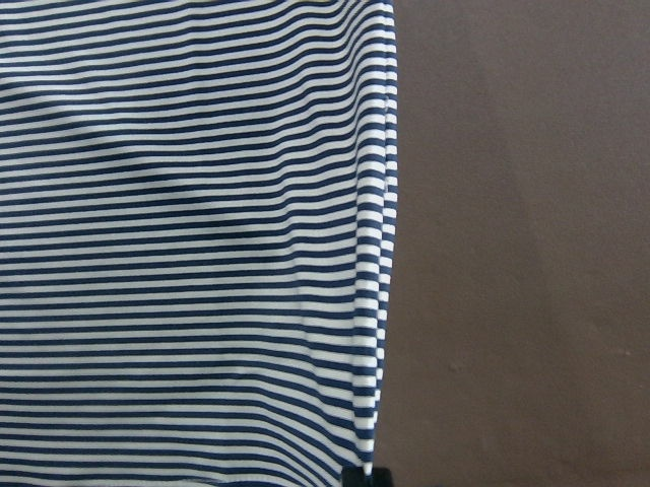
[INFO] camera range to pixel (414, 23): 225 mm
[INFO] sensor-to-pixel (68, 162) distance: 227 mm
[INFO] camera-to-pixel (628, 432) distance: 206 mm
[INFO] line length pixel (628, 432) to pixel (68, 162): 286 mm
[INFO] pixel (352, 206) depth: 191 mm
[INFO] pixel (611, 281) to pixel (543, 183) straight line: 53 mm
